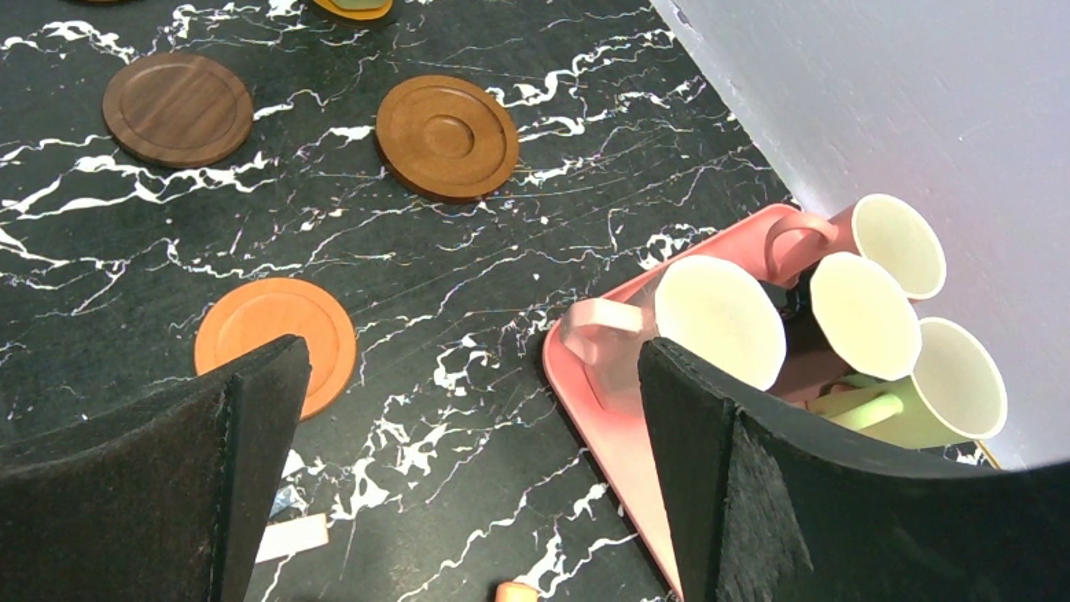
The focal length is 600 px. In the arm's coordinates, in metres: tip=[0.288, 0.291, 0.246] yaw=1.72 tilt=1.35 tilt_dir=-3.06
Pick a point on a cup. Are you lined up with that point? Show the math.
Cup: pixel (703, 307)
Spot straight below the gripper: (366, 480)
Offset right in the picture ≈ 0.163 m
Offset up in the picture ≈ 0.081 m
Picture right, in the arm's axes = (cos(yaw), sin(yaw)) = (cos(1.72), sin(1.72)) = (-0.149, 0.989)
Picture up, in the arm's axes = (-sin(yaw), cos(yaw)) = (-0.989, -0.149)
Move = offset right · picture right + offset up · picture up = 0.163 · (-0.149, 0.989) + 0.081 · (-0.989, -0.149) = (-0.104, 0.149) m
Goal = tip + move = (0.288, 0.291) + (-0.104, 0.149) = (0.184, 0.440) m
Length of the move = √((-0.104)² + 0.149²) = 0.182 m
Lined up (within 0.02 m)? 0.182 ≥ 0.02, so no
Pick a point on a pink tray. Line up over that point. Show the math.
Pink tray: pixel (614, 433)
Spot straight below the gripper: (366, 480)
Offset right in the picture ≈ 0.161 m
Offset up in the picture ≈ 0.035 m
Picture right, in the arm's axes = (cos(yaw), sin(yaw)) = (cos(1.72), sin(1.72)) = (-0.149, 0.989)
Picture up, in the arm's axes = (-sin(yaw), cos(yaw)) = (-0.989, -0.149)
Move = offset right · picture right + offset up · picture up = 0.161 · (-0.149, 0.989) + 0.035 · (-0.989, -0.149) = (-0.059, 0.154) m
Goal = tip + move = (0.288, 0.291) + (-0.059, 0.154) = (0.229, 0.445) m
Length of the move = √((-0.059)² + 0.154²) = 0.165 m
Lined up already (within 0.02 m)? 0.165 ≥ 0.02, so no
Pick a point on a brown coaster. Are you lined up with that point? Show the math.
Brown coaster: pixel (177, 103)
Spot straight below the gripper: (366, 480)
Offset right in the picture ≈ -0.147 m
Offset up in the picture ≈ 0.229 m
Picture right, in the arm's axes = (cos(yaw), sin(yaw)) = (cos(1.72), sin(1.72)) = (-0.149, 0.989)
Picture up, in the arm's axes = (-sin(yaw), cos(yaw)) = (-0.989, -0.149)
Move = offset right · picture right + offset up · picture up = -0.147 · (-0.149, 0.989) + 0.229 · (-0.989, -0.149) = (-0.205, -0.180) m
Goal = tip + move = (0.288, 0.291) + (-0.205, -0.180) = (0.083, 0.111) m
Length of the move = √((-0.205)² + (-0.180)²) = 0.273 m
Lined up (within 0.02 m)? 0.273 ≥ 0.02, so no
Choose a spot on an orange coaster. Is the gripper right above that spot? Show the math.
Orange coaster: pixel (275, 307)
Spot straight below the gripper: (366, 480)
Offset right in the picture ≈ -0.064 m
Offset up in the picture ≈ 0.096 m
Picture right, in the arm's axes = (cos(yaw), sin(yaw)) = (cos(1.72), sin(1.72)) = (-0.149, 0.989)
Picture up, in the arm's axes = (-sin(yaw), cos(yaw)) = (-0.989, -0.149)
Move = offset right · picture right + offset up · picture up = -0.064 · (-0.149, 0.989) + 0.096 · (-0.989, -0.149) = (-0.085, -0.078) m
Goal = tip + move = (0.288, 0.291) + (-0.085, -0.078) = (0.203, 0.213) m
Length of the move = √((-0.085)² + (-0.078)²) = 0.115 m
Lined up (within 0.02 m)? 0.115 ≥ 0.02, so no
